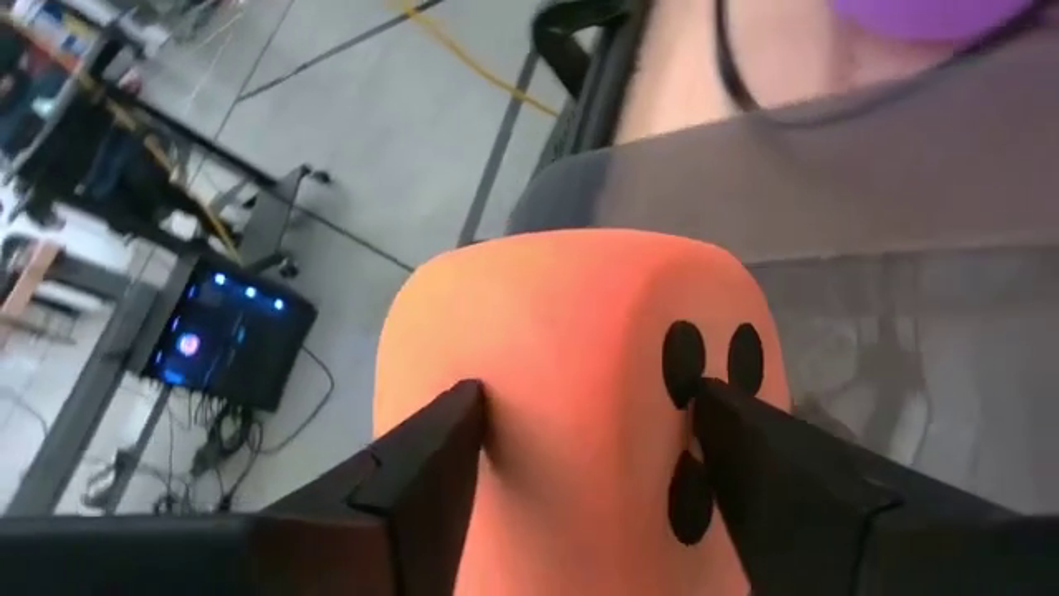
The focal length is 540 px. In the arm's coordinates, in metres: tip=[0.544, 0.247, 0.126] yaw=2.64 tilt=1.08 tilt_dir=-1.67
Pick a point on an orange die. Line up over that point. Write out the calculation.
Orange die: pixel (563, 398)
Going straight down, the gripper lands at: (583, 396)
Error right in the picture ≈ 0.006 m (as if seen from straight overhead; perspective puts the point's pixel left of the landing spot)
Error up in the picture ≈ -0.009 m
Picture right, in the arm's axes = (cos(yaw), sin(yaw)) = (cos(2.64), sin(2.64)) = (-0.877, 0.481)
Picture up, in the arm's axes = (-sin(yaw), cos(yaw)) = (-0.481, -0.877)
Move = error right * picture right + error up * picture up = 0.006 * (-0.877, 0.481) + (-0.009) * (-0.481, -0.877) = (-0.001, 0.011) m
Target = tip + move = (0.544, 0.247) + (-0.001, 0.011) = (0.543, 0.258) m
Length of the move = sqrt((-0.001)^2 + 0.011^2) = 0.011 m
Already lined up (within 0.02 m)? 0.011 < 0.02, so yes
